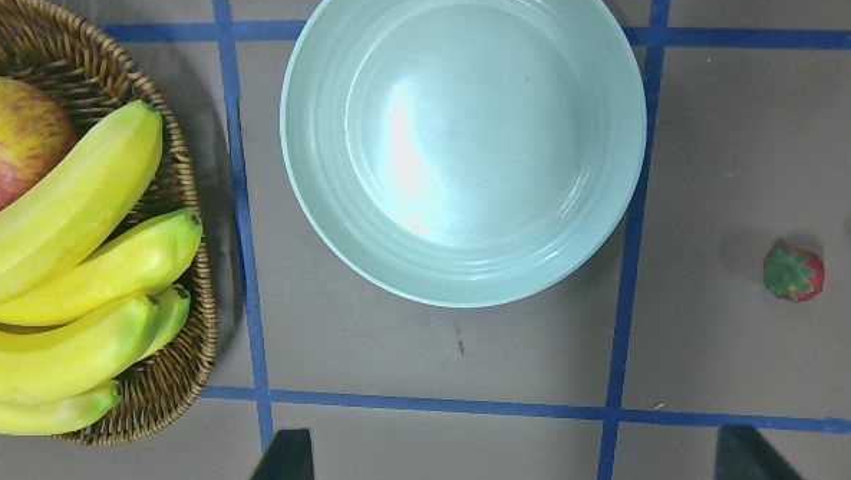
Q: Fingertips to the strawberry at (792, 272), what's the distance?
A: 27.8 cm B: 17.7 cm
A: A: 27.8 cm
